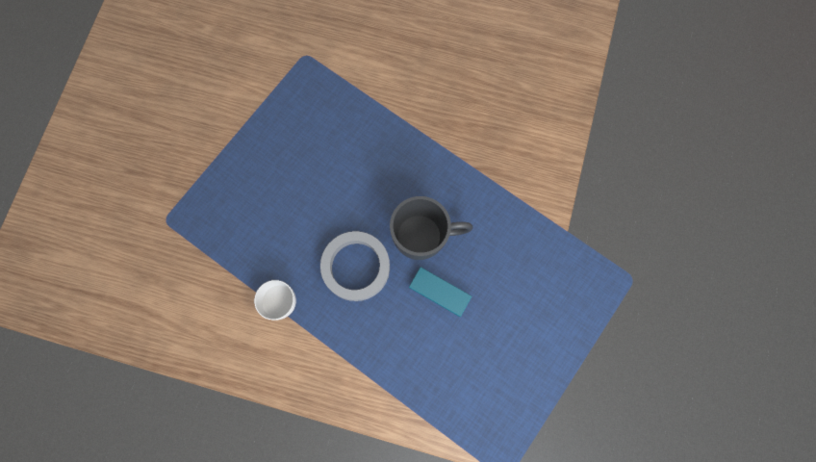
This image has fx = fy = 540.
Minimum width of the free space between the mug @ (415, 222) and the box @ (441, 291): 1 centimetre
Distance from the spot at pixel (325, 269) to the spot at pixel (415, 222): 16 centimetres
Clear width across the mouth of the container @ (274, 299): 6 centimetres
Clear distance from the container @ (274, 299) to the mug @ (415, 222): 17 centimetres
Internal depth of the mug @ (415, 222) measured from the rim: 8 centimetres
